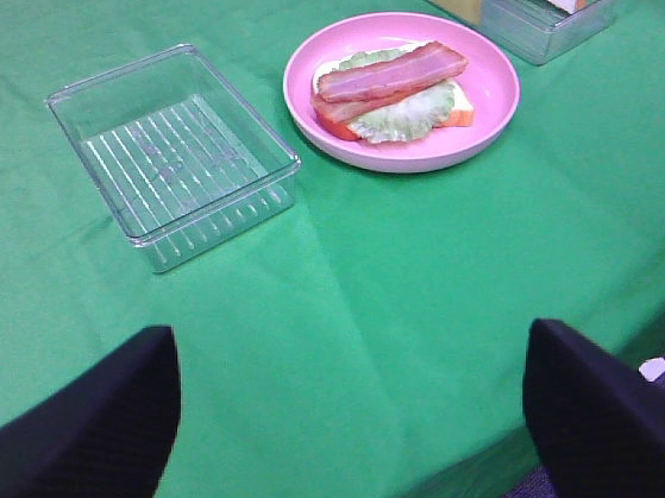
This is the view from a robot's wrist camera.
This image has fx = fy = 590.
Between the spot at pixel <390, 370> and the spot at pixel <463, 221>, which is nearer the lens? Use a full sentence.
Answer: The spot at pixel <463, 221> and the spot at pixel <390, 370> differ in depth, and the closer of them is the spot at pixel <390, 370>.
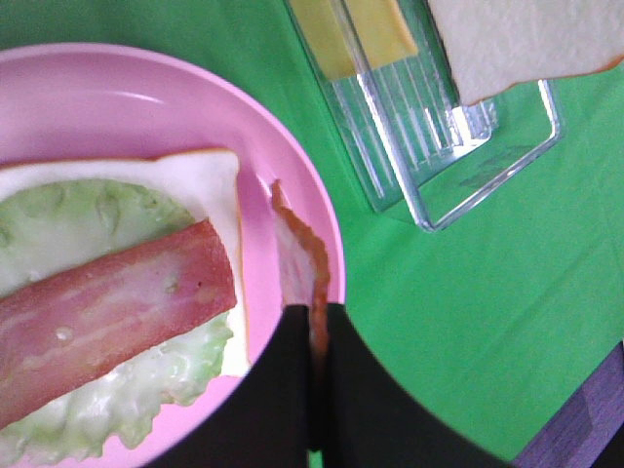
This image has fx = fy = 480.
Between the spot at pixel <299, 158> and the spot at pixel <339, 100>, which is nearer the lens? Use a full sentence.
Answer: The spot at pixel <339, 100> and the spot at pixel <299, 158> differ in depth, and the closer of them is the spot at pixel <299, 158>.
